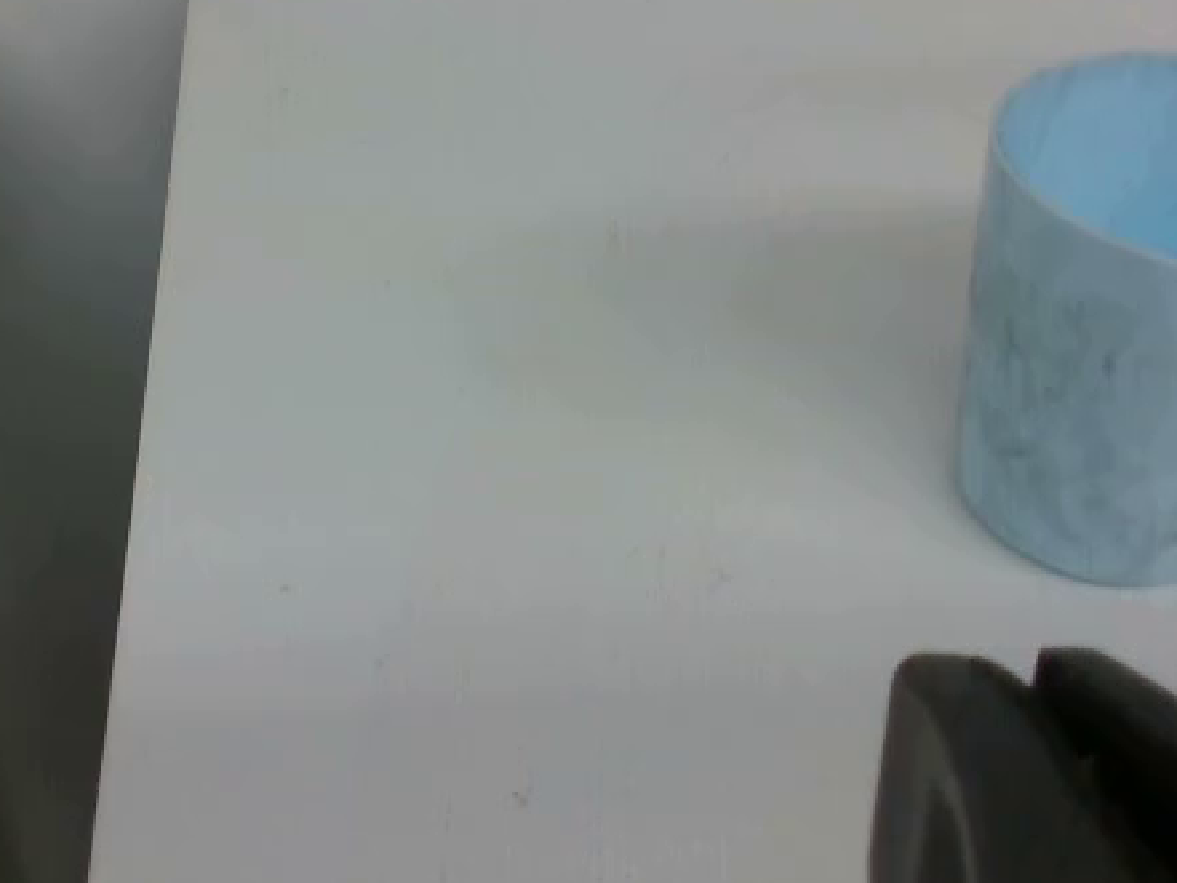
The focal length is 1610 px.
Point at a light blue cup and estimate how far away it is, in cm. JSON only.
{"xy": [1116, 326], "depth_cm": 29.7}
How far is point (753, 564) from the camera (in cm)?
35.1
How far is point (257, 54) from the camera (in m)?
0.524
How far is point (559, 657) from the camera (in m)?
0.331
